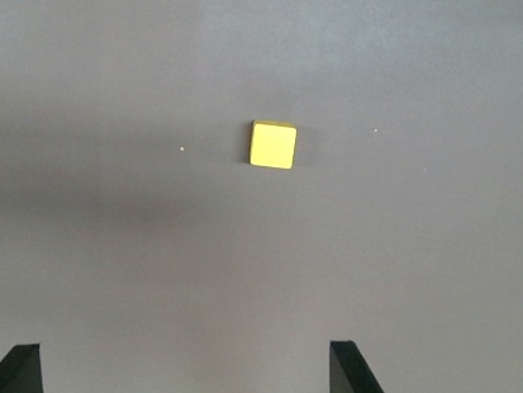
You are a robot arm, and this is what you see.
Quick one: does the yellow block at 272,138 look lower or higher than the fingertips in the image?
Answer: Higher.
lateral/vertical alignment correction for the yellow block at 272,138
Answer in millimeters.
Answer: 80 millimeters to the right, 51 millimeters up.
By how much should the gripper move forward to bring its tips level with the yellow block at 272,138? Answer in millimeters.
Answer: 431 millimeters.
